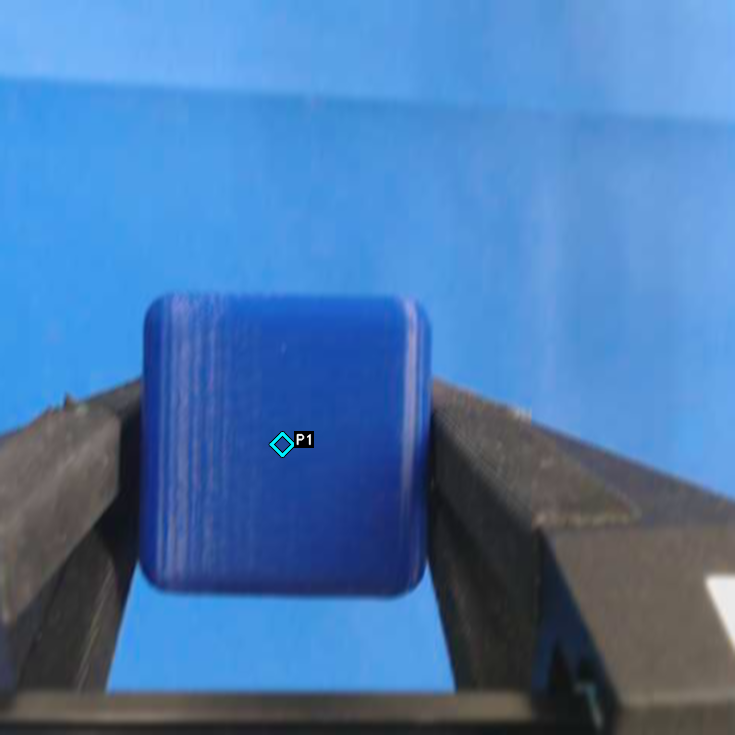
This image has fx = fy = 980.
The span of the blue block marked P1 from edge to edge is 4 cm.
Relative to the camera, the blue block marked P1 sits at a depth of 13 cm.
